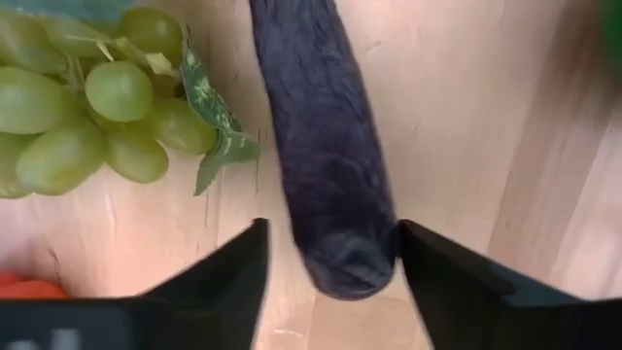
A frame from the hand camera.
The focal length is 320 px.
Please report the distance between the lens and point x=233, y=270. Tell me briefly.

Looks like 0.068 m.

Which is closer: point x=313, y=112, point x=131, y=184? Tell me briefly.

I'd say point x=313, y=112.

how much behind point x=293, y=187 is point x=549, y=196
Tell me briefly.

by 0.024 m

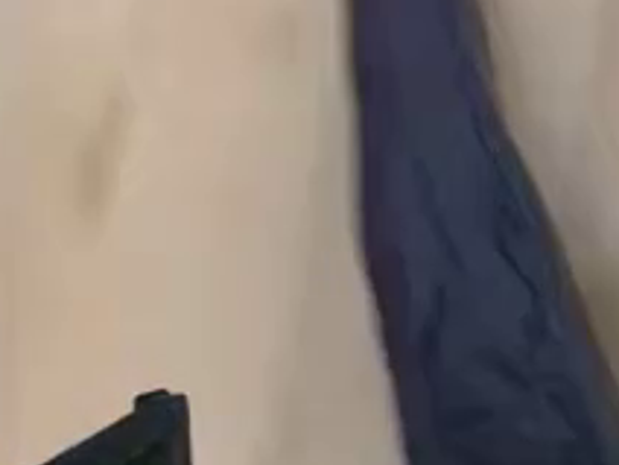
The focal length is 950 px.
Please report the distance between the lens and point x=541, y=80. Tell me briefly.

Looks like 0.164 m.

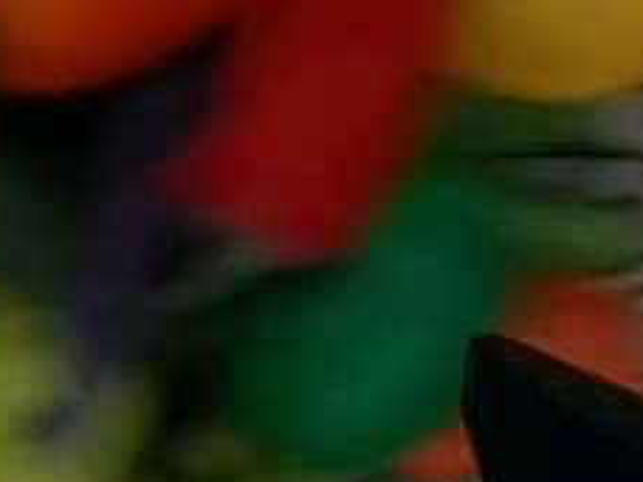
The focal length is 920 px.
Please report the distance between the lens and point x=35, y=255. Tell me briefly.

Looks like 0.217 m.

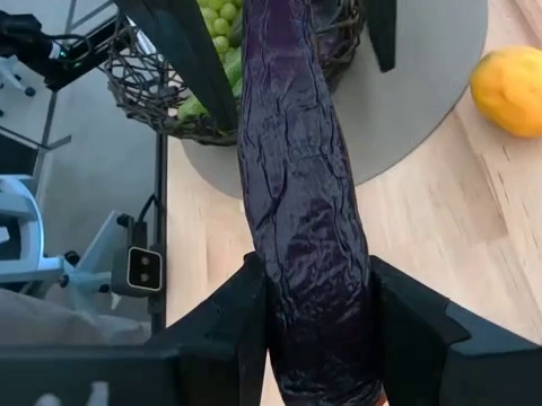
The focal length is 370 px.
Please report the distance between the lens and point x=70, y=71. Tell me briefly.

Looks like 0.676 m.

